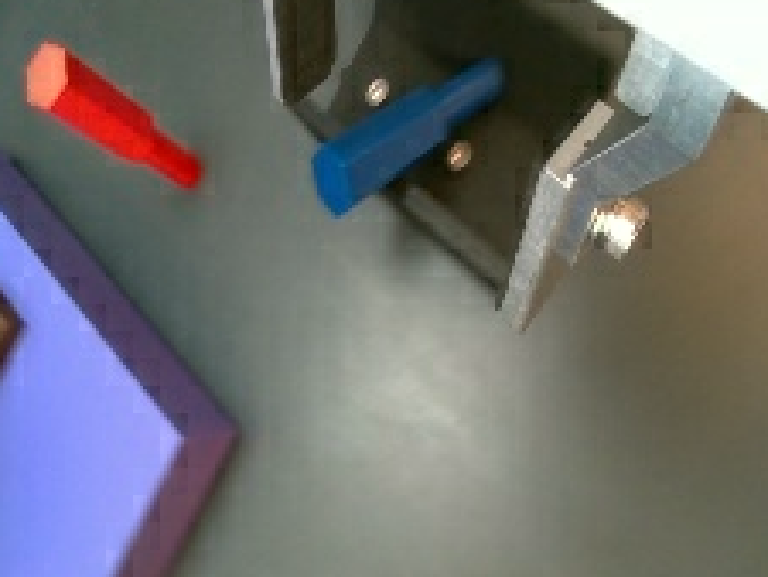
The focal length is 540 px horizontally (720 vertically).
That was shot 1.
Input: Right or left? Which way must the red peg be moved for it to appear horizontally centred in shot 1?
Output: right
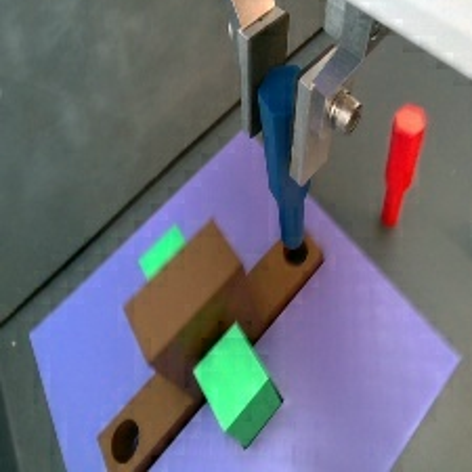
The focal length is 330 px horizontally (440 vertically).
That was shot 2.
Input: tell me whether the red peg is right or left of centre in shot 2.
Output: right
